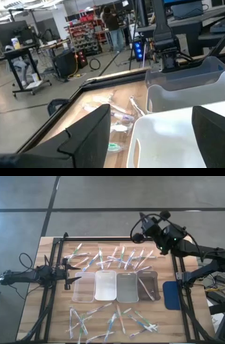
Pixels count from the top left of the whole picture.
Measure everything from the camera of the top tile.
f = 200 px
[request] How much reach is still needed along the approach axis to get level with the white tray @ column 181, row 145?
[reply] roughly 18.4 cm
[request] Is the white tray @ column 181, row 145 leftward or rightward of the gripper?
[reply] right
